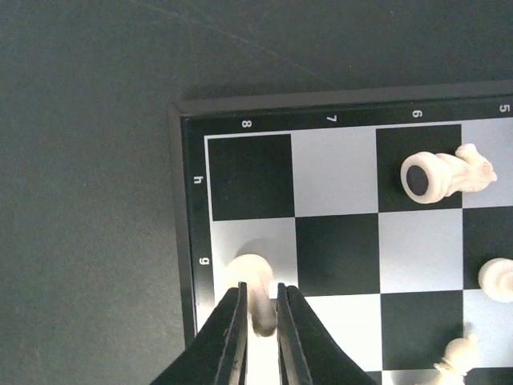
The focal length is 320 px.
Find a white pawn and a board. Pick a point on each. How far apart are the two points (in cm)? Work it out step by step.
White pawn: pixel (495, 273), depth ≈ 11.3 cm
Board: pixel (285, 178), depth ≈ 11.9 cm
Gap in the image plane ≈ 8.4 cm
Depth gap = 11.9 - 11.3 = 0.6 cm
Distance = sqrt(gap in the image plane^2 + depth gap^2) = sqrt(8.4^2 + 0.6^2) = 8.4 cm
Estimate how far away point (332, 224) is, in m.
0.119
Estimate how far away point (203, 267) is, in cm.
12.3
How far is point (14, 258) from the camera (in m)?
0.143
